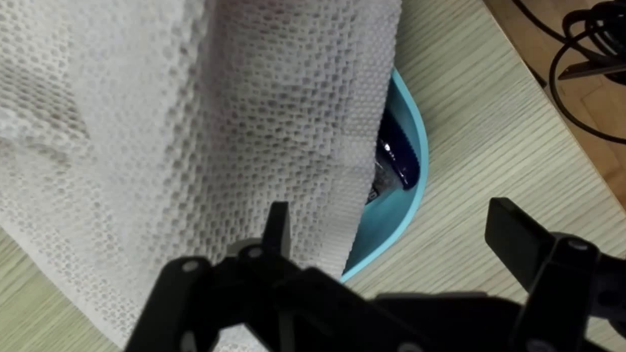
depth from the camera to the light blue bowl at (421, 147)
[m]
approx. 0.180 meters

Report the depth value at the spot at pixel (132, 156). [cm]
approx. 13.2 centimeters

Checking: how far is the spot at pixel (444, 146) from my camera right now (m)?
approx. 0.211 meters

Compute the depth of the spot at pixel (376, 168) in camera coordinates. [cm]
approx. 19.1 centimeters

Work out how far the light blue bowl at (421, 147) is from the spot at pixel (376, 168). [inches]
approx. 1.0 inches

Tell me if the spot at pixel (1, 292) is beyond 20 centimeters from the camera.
yes

